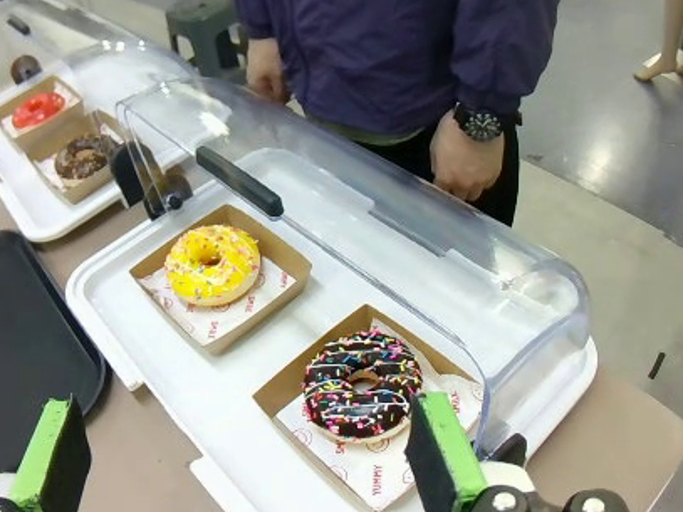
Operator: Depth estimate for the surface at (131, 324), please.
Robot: ~574mm
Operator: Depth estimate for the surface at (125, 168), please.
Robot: ~681mm
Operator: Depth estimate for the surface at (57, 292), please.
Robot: ~617mm
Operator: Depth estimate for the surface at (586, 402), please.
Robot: ~473mm
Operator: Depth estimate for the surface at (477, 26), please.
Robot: ~549mm
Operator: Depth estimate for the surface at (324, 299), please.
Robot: ~572mm
